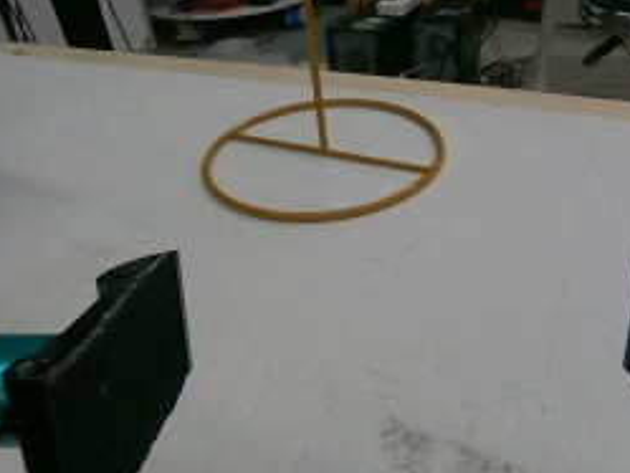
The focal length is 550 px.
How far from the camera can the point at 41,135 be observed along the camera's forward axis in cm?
44.3

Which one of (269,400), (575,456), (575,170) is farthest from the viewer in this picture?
(575,170)

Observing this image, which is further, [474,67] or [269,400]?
[474,67]

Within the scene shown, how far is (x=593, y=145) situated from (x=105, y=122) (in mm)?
363

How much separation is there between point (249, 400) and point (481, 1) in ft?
6.16

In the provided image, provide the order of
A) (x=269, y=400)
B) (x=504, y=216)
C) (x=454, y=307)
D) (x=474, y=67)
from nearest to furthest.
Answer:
1. (x=269, y=400)
2. (x=454, y=307)
3. (x=504, y=216)
4. (x=474, y=67)

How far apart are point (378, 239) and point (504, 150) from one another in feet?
0.40

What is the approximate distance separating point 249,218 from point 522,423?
0.603 feet

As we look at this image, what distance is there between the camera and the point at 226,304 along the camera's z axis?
0.848ft

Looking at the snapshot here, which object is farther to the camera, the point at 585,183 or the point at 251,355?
the point at 585,183

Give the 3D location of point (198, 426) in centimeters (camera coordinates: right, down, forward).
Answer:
(-4.3, 7.1, 20.5)

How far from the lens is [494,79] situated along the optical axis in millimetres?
1968

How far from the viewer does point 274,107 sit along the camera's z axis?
440 mm

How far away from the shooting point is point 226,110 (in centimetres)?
44.6

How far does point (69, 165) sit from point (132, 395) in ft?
1.16

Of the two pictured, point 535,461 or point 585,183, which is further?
point 585,183

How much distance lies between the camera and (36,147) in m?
0.43

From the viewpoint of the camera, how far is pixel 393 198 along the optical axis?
30.9 centimetres

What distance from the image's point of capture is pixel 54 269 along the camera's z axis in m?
0.30

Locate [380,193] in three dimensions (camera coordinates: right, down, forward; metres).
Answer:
(0.039, -0.025, 0.321)

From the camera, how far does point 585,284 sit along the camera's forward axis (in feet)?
0.79

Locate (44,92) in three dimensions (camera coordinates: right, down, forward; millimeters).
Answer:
(-249, -133, 527)

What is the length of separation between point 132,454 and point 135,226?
25.8 centimetres
